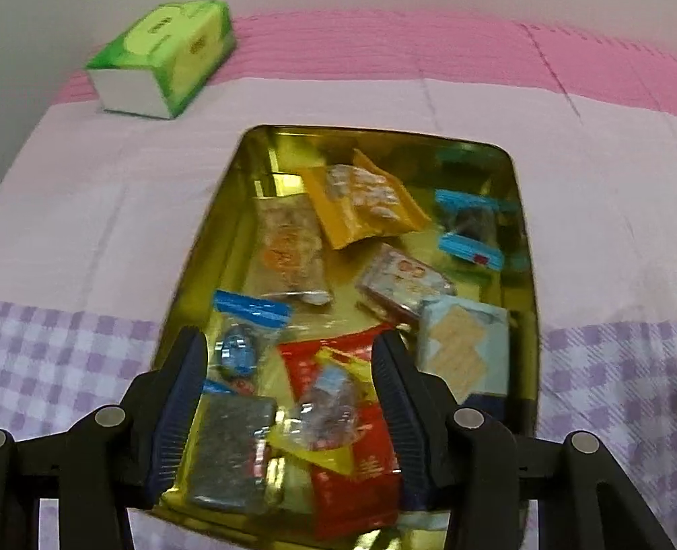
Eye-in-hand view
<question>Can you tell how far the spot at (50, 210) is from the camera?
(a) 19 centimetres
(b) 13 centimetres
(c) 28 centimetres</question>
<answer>c</answer>
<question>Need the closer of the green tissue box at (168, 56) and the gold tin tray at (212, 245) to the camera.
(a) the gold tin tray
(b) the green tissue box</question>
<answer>a</answer>
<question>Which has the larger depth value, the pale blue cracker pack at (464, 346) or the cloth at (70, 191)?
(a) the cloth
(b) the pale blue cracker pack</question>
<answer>a</answer>
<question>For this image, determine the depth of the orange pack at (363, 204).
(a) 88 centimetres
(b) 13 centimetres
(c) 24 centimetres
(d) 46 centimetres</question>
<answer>c</answer>
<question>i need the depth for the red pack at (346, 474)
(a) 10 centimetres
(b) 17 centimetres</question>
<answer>b</answer>
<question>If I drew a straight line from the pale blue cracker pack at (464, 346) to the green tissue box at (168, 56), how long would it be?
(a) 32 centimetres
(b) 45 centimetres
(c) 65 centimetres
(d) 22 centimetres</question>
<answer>a</answer>
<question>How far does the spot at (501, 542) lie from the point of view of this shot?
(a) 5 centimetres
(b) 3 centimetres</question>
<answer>a</answer>
